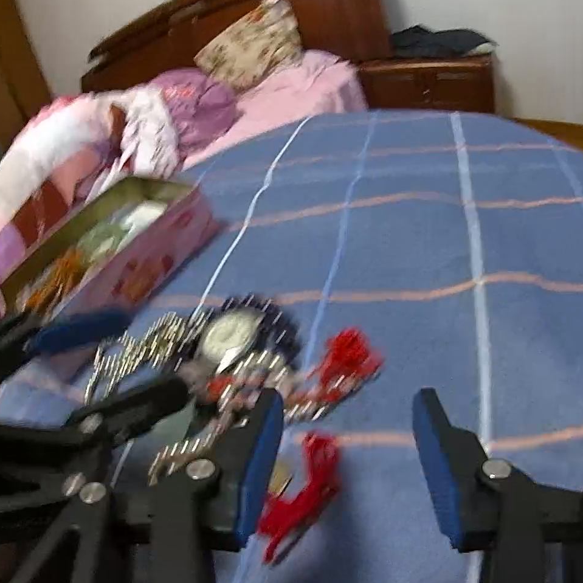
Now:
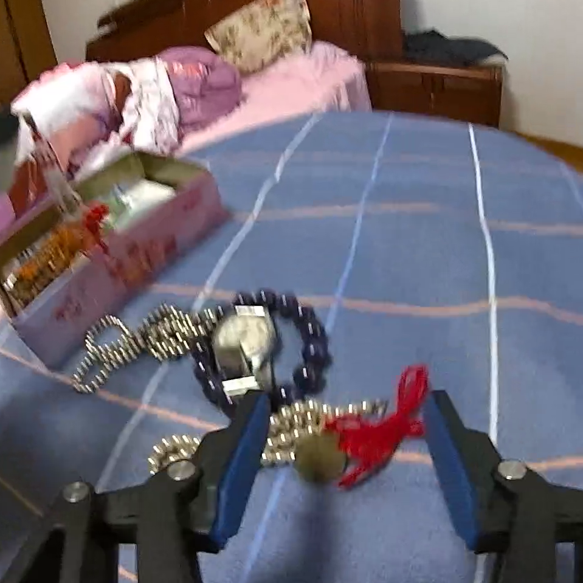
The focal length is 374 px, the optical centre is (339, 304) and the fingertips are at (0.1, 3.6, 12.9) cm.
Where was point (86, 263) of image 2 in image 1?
[90, 286]
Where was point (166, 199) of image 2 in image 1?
[160, 218]
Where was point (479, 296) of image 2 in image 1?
[467, 276]
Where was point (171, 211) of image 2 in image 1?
[166, 229]
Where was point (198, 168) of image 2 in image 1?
[189, 184]
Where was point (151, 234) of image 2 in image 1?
[148, 252]
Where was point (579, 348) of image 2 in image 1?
[572, 316]
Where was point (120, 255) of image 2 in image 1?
[121, 274]
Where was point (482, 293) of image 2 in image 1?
[469, 272]
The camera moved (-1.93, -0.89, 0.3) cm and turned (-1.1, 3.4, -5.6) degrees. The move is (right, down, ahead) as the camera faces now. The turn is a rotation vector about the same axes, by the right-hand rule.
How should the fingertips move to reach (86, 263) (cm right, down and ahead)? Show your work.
In image 1: (90, 286)
Lens distortion: too large to triangulate
Estimated depth ≈ 20.8 cm
Right of the camera ≈ -17.0 cm
Down from the camera ≈ -2.7 cm
From the fingertips = (right, down, depth) - fingertips = (-17.0, -2.7, 20.8) - (0.1, 3.6, 12.9) = (-17.1, -6.3, 7.9) cm
Is that point where the fingertips would close? no
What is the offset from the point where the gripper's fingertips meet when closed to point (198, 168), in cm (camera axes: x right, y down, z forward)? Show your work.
In image 1: (189, 184)
Lens distortion: significant, but it mostly cancels in the depth
With the camera's turn undone = (189, 184) rotated by (1.1, -3.4, 5.6) degrees = (175, 157)
Parallax in x = 175 - 198 = -23 px
Pixels from centre = 175 - 339 = -164 px
Depth = (focal length * move right - pixels from centre * move ahead) / parallax = (374 * (-1.93) - (-164) * 0.3) / (-23) = (-721.82 - (-49.2)) / (-23) = -672.62 / (-23) = 29.2 cm
Right of the camera ≈ -12.3 cm
Down from the camera ≈ -11.8 cm
From the fingertips = (right, down, depth) - fingertips = (-12.3, -11.8, 29.2) - (0.1, 3.6, 12.9) = (-12.4, -15.4, 16.3) cm
Is that point where the fingertips would close? no
